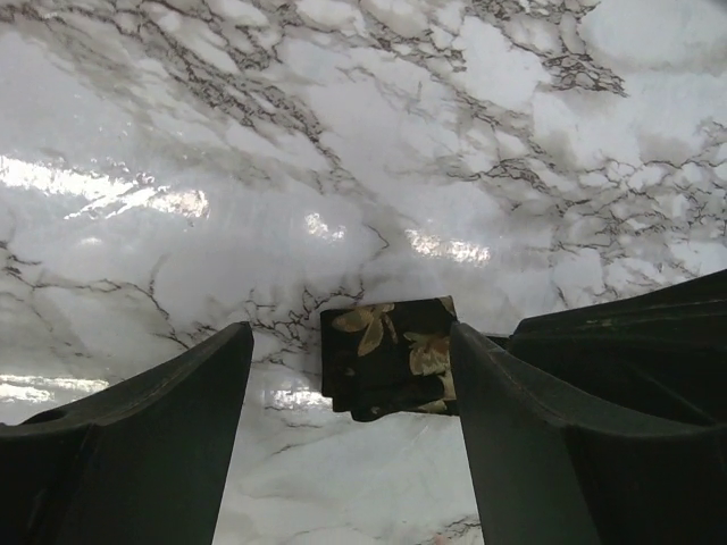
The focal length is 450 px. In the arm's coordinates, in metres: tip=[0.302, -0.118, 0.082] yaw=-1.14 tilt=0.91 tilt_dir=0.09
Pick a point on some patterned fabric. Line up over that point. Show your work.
Patterned fabric: at (384, 351)
Spot straight below the gripper: (298, 314)
Error right in the picture ≈ 0.029 m
Error up in the picture ≈ -0.014 m
Picture right, in the arm's axes = (cos(yaw), sin(yaw)) = (cos(-1.14), sin(-1.14)) = (0.418, -0.909)
Picture up, in the arm's axes = (-sin(yaw), cos(yaw)) = (0.909, 0.418)
Move = error right × picture right + error up × picture up = 0.029 × (0.418, -0.909) + (-0.014) × (0.909, 0.418) = (-0.001, -0.032) m
Target = tip + move = (0.302, -0.118) + (-0.001, -0.032) = (0.301, -0.150) m
Length of the move = √((-0.001)² + (-0.032)²) = 0.032 m
Lined up already (within 0.02 m)? 0.032 ≥ 0.02, so no
